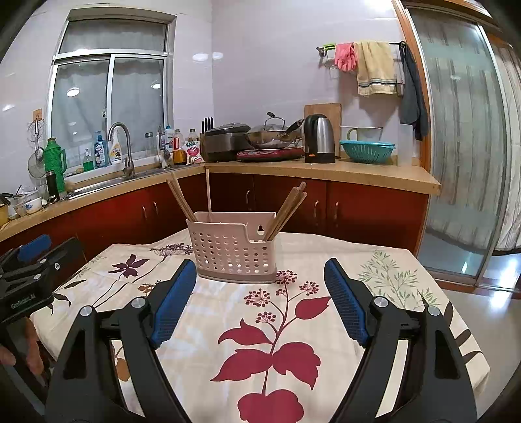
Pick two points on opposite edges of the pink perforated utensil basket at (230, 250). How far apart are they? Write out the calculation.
Real size ≈ 15.6 cm
Edges: (231, 212), (231, 281)
Size in pixels = 281 − 212 = 69 px
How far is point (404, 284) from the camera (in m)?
0.348
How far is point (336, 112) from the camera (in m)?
1.060
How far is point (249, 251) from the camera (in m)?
0.396
